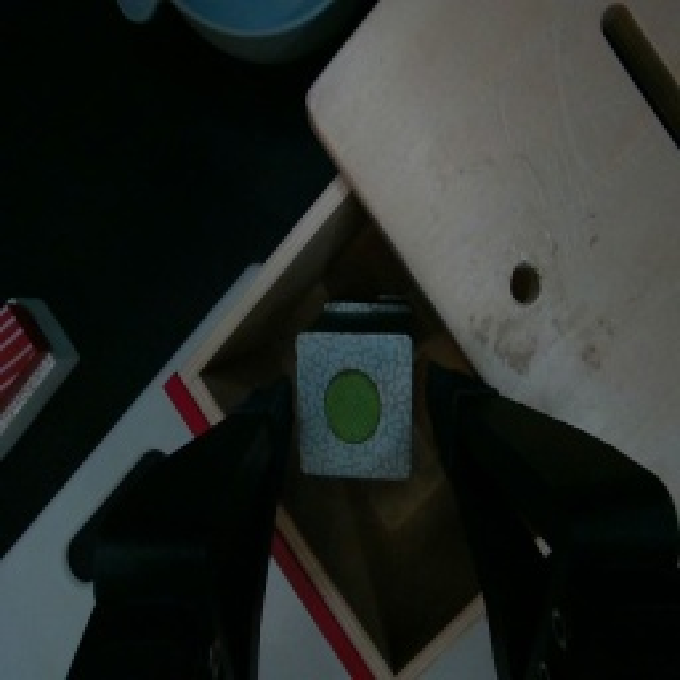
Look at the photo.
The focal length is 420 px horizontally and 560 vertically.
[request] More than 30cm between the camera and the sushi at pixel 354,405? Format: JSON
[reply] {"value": false}
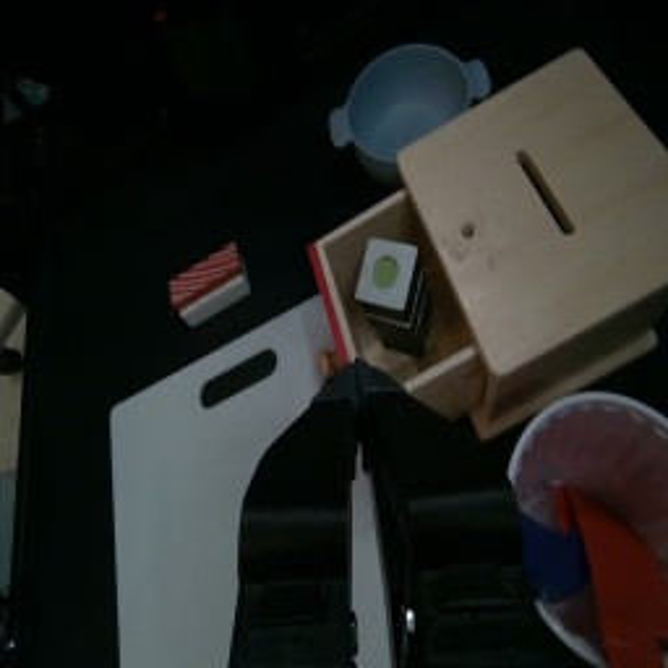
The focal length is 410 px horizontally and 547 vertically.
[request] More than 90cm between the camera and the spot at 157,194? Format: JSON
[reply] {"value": false}
